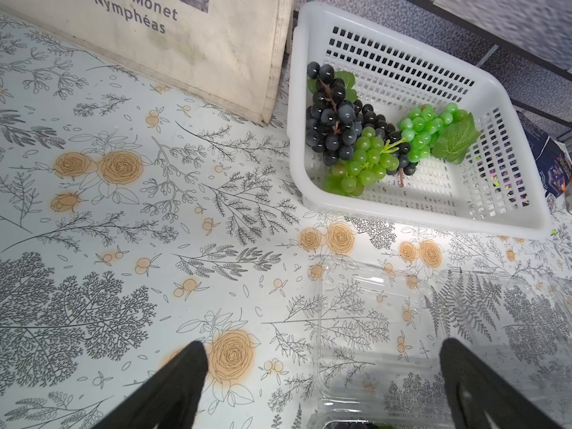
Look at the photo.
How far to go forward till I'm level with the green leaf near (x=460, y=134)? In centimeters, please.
32.3 centimeters
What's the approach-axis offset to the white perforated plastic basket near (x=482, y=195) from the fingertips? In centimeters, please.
28.9 centimeters
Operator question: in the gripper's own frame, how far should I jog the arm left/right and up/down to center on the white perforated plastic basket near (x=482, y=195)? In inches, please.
right 10.1 inches / down 2.4 inches
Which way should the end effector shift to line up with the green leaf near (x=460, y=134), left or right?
right
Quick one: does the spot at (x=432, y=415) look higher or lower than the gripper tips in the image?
lower
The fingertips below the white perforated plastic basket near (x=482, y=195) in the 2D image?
yes
